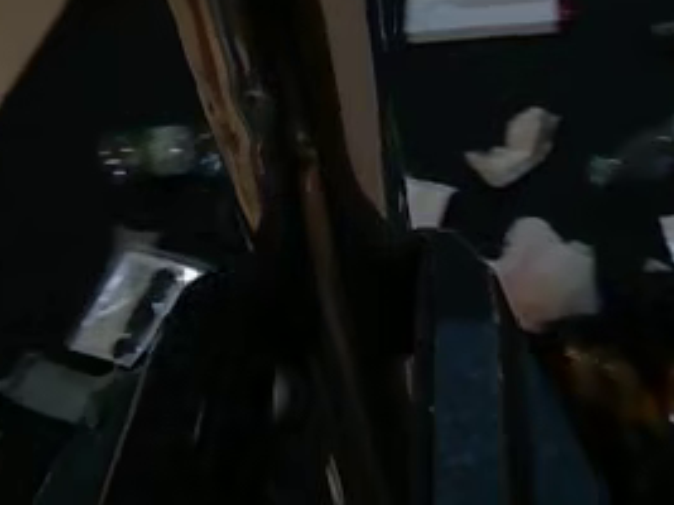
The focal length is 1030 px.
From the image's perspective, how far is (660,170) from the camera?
36.68 inches

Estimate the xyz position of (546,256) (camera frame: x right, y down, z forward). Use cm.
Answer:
(17.5, 0.3, 84.7)

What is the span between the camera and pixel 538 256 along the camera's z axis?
848 mm

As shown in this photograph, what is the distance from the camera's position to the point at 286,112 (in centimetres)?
8.2

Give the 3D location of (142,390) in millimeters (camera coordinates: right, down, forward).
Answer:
(-16, 11, 87)

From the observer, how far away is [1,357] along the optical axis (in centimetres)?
99.5

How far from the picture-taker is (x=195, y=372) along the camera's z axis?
0.292ft

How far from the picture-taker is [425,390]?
7.9 cm

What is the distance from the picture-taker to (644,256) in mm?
891

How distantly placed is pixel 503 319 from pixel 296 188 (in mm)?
21

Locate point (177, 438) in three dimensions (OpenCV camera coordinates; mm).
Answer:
(-12, 14, 81)

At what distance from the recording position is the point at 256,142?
8.5cm

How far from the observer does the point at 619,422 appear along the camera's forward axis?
747mm
